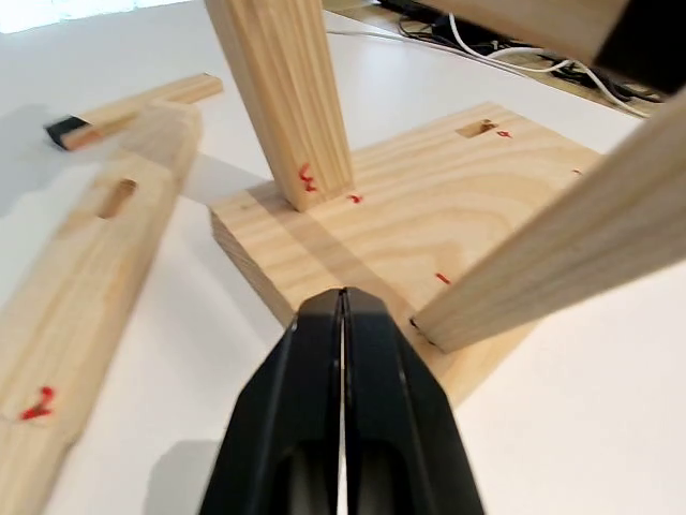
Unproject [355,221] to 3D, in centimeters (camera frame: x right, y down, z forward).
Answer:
(0.7, -2.8, 16.7)

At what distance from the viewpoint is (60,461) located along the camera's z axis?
0.10 m

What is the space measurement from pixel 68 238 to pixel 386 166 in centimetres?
16.8

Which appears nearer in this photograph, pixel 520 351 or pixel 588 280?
pixel 588 280

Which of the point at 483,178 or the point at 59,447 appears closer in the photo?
the point at 59,447

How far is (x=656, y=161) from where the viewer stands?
4.6cm

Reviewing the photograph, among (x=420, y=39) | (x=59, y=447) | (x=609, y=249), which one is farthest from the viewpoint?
(x=420, y=39)

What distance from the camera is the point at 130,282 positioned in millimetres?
143

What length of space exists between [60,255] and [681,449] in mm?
270

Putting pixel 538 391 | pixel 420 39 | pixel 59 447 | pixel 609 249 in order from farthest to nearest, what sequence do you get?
pixel 420 39, pixel 538 391, pixel 59 447, pixel 609 249

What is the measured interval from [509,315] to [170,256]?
156 millimetres

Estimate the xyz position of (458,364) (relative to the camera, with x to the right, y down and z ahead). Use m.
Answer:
(0.045, 0.034, 0.125)

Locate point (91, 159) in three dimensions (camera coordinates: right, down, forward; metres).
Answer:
(-0.164, -0.077, 0.213)

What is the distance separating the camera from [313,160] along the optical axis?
160 mm

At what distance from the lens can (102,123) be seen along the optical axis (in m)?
0.23

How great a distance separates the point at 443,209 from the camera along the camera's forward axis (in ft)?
0.57

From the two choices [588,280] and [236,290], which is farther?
[236,290]

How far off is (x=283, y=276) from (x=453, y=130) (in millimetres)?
167

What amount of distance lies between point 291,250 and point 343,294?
2.59 inches

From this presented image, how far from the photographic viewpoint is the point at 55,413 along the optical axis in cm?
10.3

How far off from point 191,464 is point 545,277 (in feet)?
0.40

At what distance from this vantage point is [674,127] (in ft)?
0.14

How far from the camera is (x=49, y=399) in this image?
105 millimetres
